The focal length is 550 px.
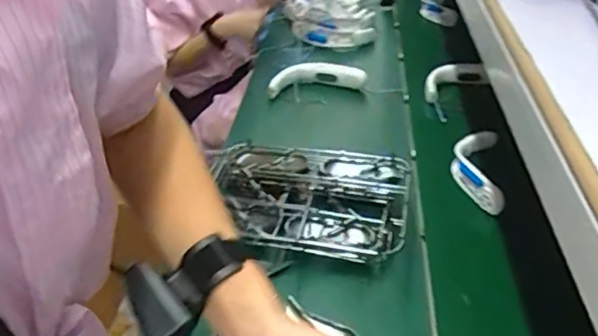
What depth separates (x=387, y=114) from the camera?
129.9 centimetres

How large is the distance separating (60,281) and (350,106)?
105.5cm

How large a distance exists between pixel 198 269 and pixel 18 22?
0.226 metres

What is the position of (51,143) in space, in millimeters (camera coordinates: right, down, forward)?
(-115, -12, 254)

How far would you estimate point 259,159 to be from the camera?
98.8cm

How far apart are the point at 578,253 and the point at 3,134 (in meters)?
0.295

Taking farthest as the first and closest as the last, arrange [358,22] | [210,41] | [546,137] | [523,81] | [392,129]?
1. [358,22]
2. [210,41]
3. [392,129]
4. [523,81]
5. [546,137]

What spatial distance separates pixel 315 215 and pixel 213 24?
70.9 centimetres

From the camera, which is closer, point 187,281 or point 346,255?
point 187,281

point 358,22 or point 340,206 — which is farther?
point 358,22

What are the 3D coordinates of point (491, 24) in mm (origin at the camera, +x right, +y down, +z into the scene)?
(186, -139, 529)

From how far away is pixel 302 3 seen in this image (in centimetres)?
148.6

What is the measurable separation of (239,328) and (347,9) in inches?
56.07

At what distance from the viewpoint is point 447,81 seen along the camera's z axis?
1393mm

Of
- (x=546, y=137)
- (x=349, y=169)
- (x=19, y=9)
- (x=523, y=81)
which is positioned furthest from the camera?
(x=349, y=169)

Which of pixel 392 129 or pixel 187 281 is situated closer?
pixel 187 281

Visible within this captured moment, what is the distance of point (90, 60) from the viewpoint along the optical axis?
272 millimetres

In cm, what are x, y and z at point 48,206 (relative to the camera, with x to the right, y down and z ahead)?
(-11.9, 1.8, 26.0)

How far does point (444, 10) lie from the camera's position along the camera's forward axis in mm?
1631

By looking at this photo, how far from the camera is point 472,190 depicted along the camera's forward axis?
1002 mm

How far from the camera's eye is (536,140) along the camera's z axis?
394 mm

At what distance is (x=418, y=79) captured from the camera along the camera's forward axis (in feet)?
5.984

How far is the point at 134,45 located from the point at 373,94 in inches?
39.27
